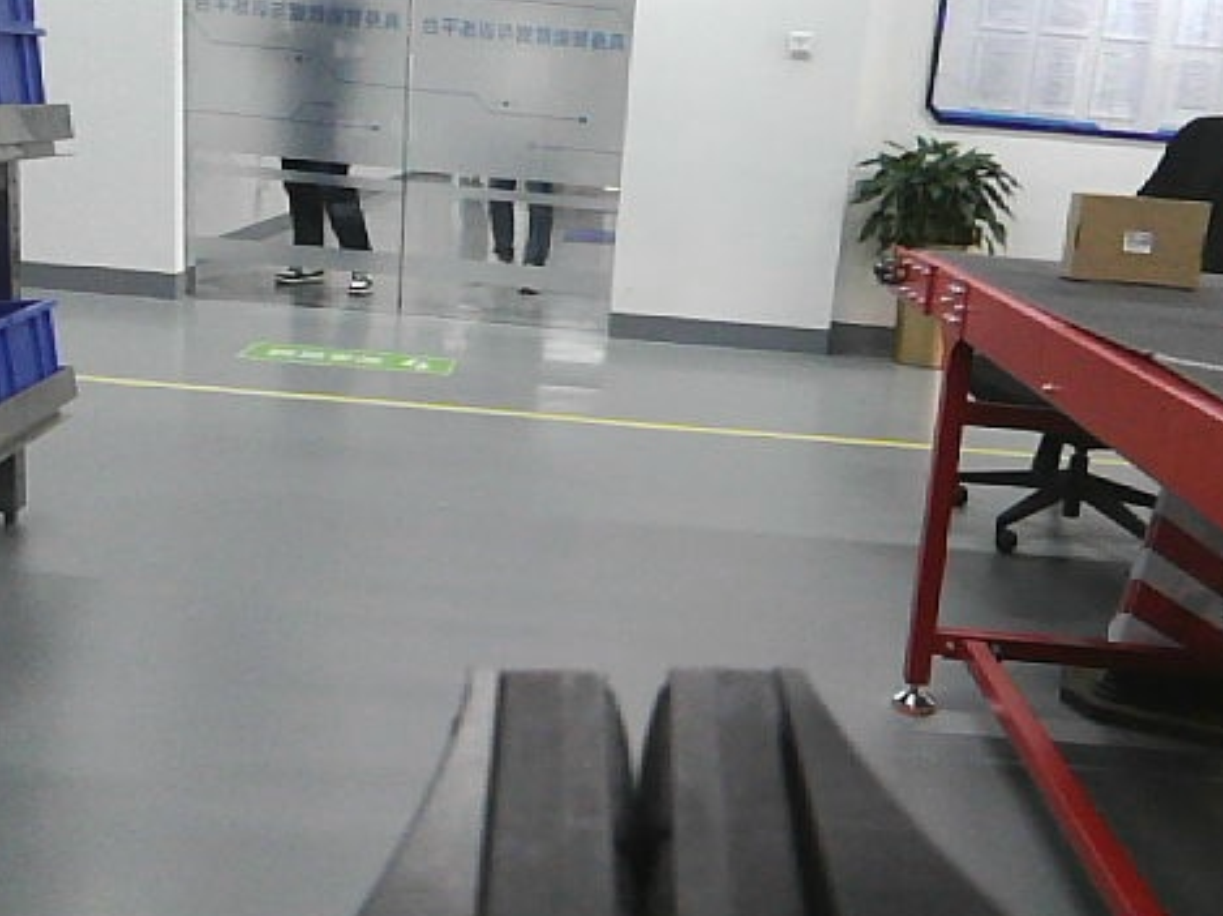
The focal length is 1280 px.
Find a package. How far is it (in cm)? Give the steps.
Location: (1119, 238)
Opposite edges: (1067, 233), (1202, 245)
Size in the image = √((1202 − 1067)² + (245 − 233)²) = 136 px
True size ≈ 23.6 cm
Depth = focal length × true size / size in the image = 1280 × 23.6 / 136 = 222.1 cm
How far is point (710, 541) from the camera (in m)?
2.949
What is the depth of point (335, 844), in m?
1.688
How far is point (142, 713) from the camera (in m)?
1.977
